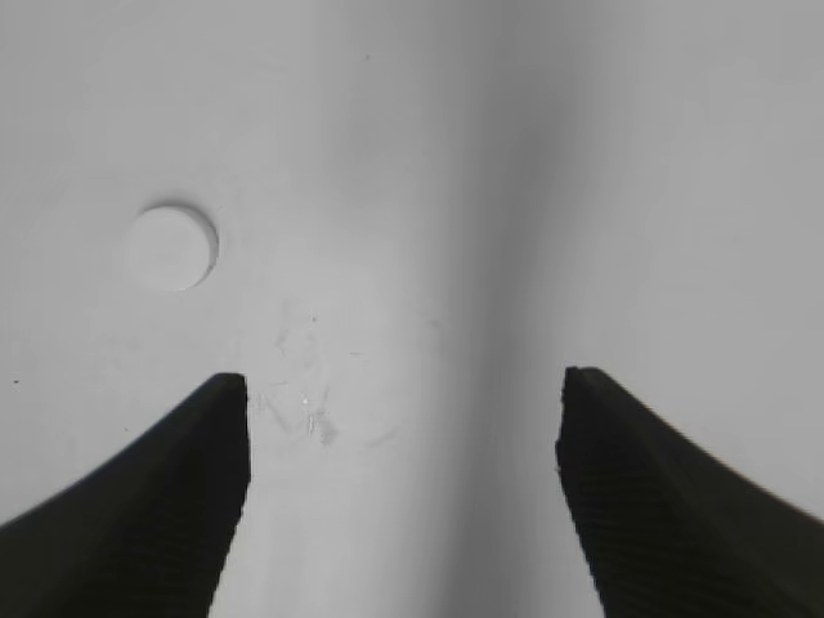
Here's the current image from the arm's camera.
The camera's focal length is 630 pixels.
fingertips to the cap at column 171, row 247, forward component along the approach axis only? Approx. 0.18m.
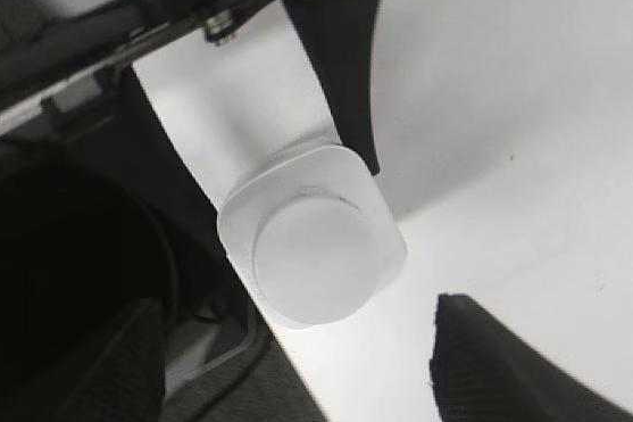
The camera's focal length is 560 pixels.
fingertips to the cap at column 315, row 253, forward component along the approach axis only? Approx. 0.05m.
